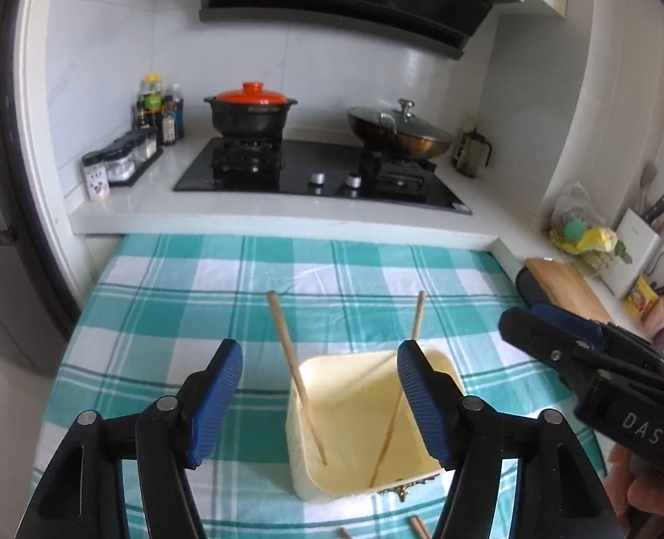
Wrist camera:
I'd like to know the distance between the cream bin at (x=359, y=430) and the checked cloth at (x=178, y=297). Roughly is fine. 34cm
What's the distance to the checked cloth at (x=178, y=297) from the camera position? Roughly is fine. 43cm
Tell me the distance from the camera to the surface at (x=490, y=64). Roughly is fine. 84cm
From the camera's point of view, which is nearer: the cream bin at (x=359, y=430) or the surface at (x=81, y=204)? the cream bin at (x=359, y=430)
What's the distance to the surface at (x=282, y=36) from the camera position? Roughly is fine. 76cm
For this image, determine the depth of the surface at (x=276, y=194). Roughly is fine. 63cm
